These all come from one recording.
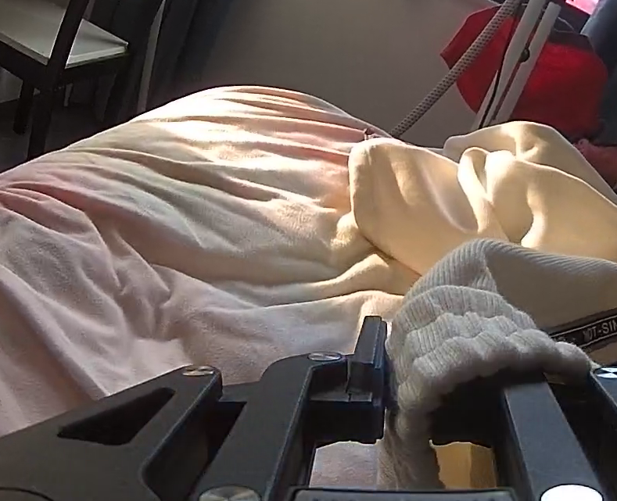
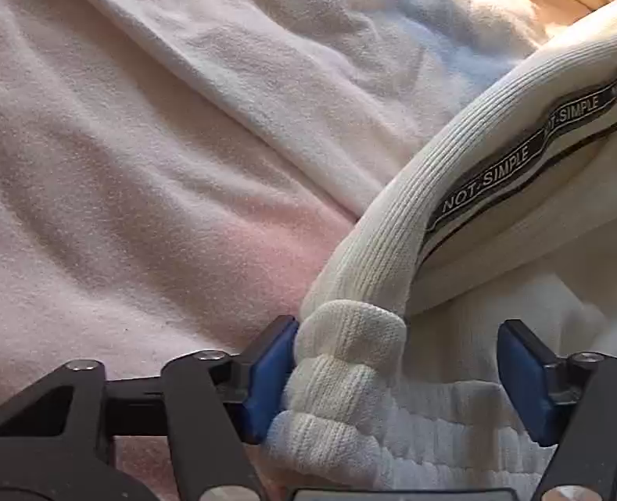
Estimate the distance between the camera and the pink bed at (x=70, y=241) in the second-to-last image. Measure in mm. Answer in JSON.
{"result_mm": 350}

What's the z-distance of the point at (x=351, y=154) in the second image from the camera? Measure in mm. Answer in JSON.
{"result_mm": 224}

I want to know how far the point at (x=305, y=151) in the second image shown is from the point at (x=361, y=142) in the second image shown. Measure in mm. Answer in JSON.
{"result_mm": 29}

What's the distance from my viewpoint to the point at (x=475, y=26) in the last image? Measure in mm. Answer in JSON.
{"result_mm": 312}

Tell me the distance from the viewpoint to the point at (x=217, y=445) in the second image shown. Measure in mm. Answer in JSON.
{"result_mm": 79}

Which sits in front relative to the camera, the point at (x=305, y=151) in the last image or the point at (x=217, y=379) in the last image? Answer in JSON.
{"result": "point at (x=217, y=379) in the last image"}

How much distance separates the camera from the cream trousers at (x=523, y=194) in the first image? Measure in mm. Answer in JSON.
{"result_mm": 479}

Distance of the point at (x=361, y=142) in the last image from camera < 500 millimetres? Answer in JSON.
{"result": true}

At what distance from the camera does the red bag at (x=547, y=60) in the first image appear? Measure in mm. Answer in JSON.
{"result_mm": 1251}

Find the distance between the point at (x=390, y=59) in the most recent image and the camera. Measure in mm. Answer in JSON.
{"result_mm": 268}

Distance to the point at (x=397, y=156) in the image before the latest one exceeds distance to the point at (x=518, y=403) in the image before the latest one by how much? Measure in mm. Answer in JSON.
{"result_mm": 444}

